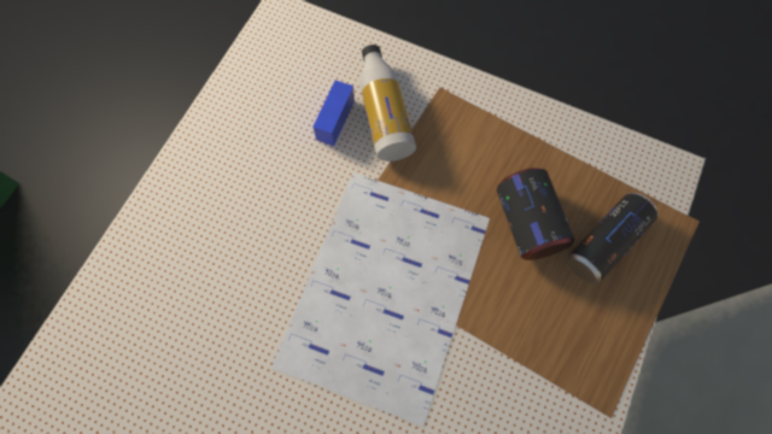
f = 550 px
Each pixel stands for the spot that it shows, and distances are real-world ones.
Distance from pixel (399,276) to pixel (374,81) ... 28.5 centimetres
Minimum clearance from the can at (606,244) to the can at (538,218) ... 0.6 centimetres
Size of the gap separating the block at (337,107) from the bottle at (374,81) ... 1.0 centimetres
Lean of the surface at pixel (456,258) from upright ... 90°
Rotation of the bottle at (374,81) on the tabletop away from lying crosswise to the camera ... 77°
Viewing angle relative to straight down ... 20°
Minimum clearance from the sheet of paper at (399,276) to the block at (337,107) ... 5.2 centimetres
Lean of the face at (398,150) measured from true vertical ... 0°
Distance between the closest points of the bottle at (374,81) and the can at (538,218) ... 12.8 centimetres
